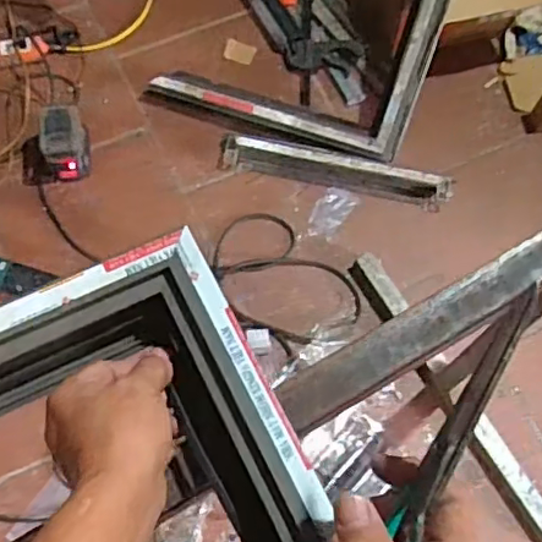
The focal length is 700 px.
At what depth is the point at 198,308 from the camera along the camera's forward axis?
0.475 metres

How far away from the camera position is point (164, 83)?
5.143ft

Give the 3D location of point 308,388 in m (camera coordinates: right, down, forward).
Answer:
(0.028, 0.086, 0.515)

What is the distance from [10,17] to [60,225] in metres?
0.564

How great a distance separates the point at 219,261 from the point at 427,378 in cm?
47.5

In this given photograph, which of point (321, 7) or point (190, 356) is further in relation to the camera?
point (321, 7)

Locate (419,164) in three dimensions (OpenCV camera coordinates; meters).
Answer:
(0.322, -0.231, 1.525)

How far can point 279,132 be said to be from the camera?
4.952 ft

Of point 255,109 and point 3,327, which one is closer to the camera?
point 3,327

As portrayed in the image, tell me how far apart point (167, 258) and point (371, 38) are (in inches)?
51.04

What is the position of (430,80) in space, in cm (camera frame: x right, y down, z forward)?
(36.8, -44.1, 162.3)

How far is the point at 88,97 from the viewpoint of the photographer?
1594 mm

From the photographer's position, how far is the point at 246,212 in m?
1.486

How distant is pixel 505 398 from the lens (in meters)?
1.370

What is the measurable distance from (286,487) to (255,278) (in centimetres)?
100.9

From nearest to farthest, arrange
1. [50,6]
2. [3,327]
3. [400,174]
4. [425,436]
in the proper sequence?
[3,327]
[425,436]
[400,174]
[50,6]

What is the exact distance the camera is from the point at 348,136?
4.908 ft

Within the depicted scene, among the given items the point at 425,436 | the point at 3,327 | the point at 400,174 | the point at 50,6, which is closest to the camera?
the point at 3,327

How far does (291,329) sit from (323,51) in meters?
0.677

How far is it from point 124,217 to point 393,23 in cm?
73.0

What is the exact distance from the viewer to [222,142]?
152.7 cm

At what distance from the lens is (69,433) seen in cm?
41.6
